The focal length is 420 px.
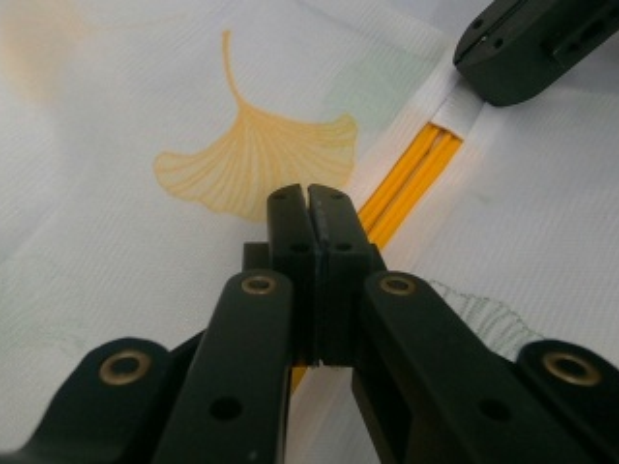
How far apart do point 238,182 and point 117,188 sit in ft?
0.109

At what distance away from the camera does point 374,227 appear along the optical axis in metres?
0.114

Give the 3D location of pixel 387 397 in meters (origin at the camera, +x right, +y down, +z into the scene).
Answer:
(0.011, 0.024, 0.063)

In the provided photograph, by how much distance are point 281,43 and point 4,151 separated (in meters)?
0.089

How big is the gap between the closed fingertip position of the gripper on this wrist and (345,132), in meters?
0.033

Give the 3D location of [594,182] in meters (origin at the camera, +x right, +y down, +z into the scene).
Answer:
(0.081, -0.014, 0.125)

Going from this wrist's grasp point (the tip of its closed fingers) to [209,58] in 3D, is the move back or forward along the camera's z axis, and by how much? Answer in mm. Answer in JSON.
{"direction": "forward", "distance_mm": 23}

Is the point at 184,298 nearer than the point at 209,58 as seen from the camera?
Yes

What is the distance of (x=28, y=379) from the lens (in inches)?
3.60

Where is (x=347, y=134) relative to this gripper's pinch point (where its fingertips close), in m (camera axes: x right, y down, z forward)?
(0.015, -0.024, 0.017)

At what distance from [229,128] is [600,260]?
0.357 feet

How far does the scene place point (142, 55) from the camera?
128 millimetres

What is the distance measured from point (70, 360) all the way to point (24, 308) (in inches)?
0.71

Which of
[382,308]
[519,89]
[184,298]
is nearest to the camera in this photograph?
[382,308]

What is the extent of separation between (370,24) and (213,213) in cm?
8.5

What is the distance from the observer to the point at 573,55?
0.114 m

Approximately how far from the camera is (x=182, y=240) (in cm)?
10.8

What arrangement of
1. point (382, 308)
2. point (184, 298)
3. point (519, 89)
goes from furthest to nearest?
point (519, 89)
point (184, 298)
point (382, 308)

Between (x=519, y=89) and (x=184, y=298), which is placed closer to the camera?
(x=184, y=298)

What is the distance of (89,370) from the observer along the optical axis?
53mm

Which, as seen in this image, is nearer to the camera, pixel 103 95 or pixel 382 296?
pixel 382 296

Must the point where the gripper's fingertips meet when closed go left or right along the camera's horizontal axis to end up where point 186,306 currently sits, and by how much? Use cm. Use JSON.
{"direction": "left", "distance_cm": 2.7}

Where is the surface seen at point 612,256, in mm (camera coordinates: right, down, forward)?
(81, 7, 119)

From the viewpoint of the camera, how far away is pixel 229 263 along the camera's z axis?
107mm

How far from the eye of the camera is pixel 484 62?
119 mm

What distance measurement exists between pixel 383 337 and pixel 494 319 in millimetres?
60

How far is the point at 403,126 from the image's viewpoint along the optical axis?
0.415 feet
